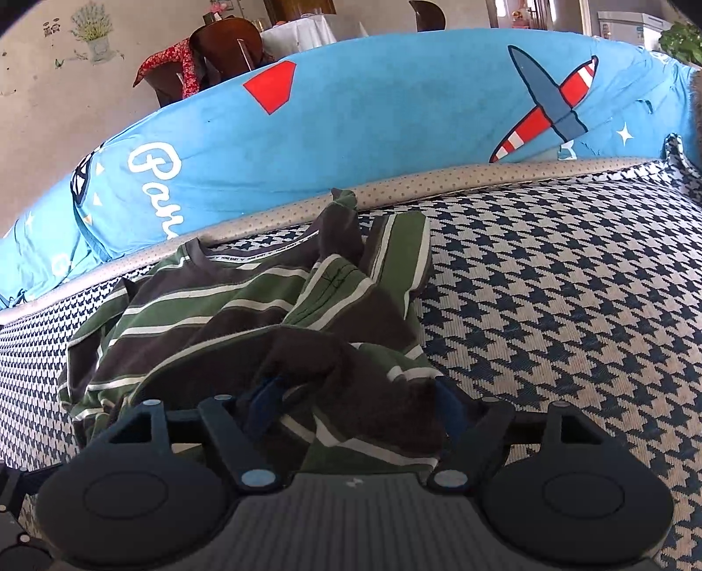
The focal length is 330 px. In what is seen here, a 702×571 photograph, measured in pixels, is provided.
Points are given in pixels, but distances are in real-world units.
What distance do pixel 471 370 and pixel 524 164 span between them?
24.4cm

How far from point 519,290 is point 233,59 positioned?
144.7 cm

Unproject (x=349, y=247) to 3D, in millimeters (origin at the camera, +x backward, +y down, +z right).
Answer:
(-207, -37, -2)

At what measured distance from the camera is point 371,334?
0.167 meters

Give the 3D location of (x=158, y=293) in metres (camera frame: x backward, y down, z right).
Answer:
(-0.282, -0.012, -0.193)

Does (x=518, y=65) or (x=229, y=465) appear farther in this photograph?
(x=518, y=65)

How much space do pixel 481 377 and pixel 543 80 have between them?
0.323 m

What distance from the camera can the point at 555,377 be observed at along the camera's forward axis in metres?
0.156

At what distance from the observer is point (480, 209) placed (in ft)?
0.883

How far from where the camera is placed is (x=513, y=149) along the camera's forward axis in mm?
292

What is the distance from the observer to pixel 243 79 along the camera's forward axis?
283mm

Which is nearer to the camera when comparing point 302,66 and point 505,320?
point 505,320

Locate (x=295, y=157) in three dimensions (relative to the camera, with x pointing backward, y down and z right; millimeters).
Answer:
(-318, -157, -61)

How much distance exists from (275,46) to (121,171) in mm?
1500

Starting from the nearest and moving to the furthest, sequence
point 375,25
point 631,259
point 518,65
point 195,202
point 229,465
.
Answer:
point 229,465, point 631,259, point 518,65, point 195,202, point 375,25

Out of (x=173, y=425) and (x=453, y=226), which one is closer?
(x=173, y=425)

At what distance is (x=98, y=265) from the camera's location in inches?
15.32

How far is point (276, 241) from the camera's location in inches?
12.27

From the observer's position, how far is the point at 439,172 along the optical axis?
30.6 centimetres

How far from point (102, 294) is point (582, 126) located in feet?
2.097

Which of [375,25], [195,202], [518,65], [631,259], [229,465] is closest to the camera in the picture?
[229,465]

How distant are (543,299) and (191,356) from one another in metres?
0.210

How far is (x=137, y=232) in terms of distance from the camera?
1.201 feet
